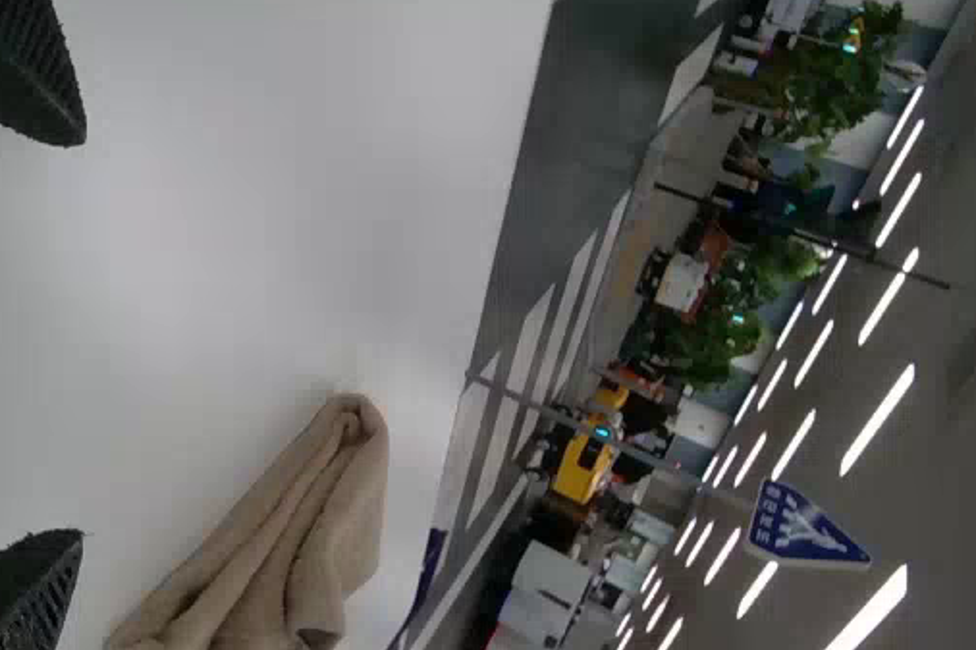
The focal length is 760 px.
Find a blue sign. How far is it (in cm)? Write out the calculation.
Position in the image: (793, 531)
Opposite edges: (752, 513), (871, 558)
Apparent span = √((871 − 752)² + (558 − 513)²) = 127 px
Physical span ≈ 52.1 cm
Depth = focal length × physical span / apparent span = 760 × 52.1 / 127 = 311.8 cm
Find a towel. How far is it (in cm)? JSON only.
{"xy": [244, 622], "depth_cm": 43.1}
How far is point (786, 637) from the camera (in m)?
5.873
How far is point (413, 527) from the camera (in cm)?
85.5
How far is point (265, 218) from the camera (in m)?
0.354
